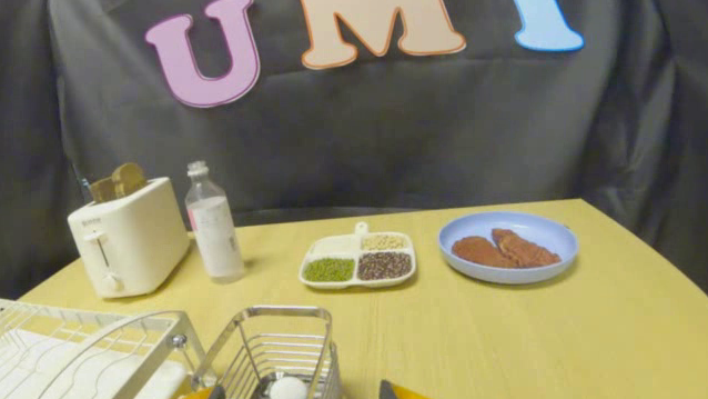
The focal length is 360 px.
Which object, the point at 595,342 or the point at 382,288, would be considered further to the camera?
the point at 382,288

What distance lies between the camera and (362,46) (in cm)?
70.0

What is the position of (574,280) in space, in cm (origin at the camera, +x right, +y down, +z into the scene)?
(28.4, 10.3, 39.0)

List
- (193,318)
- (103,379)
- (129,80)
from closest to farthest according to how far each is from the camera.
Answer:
(103,379) → (193,318) → (129,80)

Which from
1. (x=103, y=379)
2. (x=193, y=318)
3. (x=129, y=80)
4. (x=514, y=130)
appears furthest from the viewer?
(x=129, y=80)

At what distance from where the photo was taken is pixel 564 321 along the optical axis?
0.320 metres

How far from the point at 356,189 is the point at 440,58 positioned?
374 millimetres

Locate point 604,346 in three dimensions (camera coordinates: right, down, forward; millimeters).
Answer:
(257, 149, 268)

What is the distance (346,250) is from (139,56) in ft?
2.573

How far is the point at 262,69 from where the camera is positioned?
74.4cm

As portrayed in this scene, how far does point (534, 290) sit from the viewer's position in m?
0.384

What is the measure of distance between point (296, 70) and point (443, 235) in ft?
1.643

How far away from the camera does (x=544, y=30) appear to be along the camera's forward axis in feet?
2.024

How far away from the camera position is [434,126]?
728mm

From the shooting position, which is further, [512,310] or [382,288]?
[382,288]

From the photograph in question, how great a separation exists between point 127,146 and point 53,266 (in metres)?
0.435

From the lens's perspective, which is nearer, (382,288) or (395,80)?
(382,288)

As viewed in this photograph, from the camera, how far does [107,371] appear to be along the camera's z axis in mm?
283

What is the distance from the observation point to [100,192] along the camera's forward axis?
483mm

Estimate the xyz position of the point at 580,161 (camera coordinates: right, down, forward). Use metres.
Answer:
(0.491, -0.112, 0.672)

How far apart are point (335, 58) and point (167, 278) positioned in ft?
1.934

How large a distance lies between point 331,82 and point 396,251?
448mm

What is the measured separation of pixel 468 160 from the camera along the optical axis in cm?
73.3
